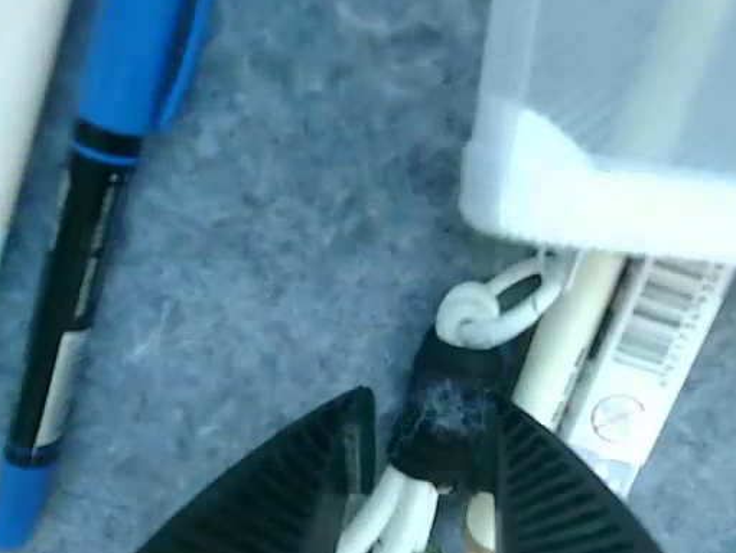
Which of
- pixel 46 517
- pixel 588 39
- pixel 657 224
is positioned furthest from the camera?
pixel 46 517

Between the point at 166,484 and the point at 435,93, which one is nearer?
the point at 435,93

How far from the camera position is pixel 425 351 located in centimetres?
12.7

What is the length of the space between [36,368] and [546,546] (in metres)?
0.102

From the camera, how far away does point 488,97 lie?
0.116m

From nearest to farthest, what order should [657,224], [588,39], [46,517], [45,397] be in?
[657,224]
[588,39]
[45,397]
[46,517]

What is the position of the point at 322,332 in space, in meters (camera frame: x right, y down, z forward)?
(-0.009, 0.012, 0.135)

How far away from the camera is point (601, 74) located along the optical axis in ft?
0.371

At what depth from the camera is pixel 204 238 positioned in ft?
0.428

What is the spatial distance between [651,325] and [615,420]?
19mm

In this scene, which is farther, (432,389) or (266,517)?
(432,389)

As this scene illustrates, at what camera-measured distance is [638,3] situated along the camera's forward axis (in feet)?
0.358

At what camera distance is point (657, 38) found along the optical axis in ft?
0.362

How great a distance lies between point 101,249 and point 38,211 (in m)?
0.018

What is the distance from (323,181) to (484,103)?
3.3 centimetres

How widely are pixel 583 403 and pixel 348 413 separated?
4.3cm

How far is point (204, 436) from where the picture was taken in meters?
0.146

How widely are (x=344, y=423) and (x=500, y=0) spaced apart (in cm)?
7.7

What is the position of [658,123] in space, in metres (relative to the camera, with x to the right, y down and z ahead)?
(0.053, -0.028, 0.115)

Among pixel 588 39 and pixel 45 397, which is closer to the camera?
pixel 588 39

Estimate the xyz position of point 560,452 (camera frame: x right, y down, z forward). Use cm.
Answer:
(3.1, 2.8, 10.2)

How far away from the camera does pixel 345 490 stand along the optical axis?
11.3cm

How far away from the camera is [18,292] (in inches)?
5.41
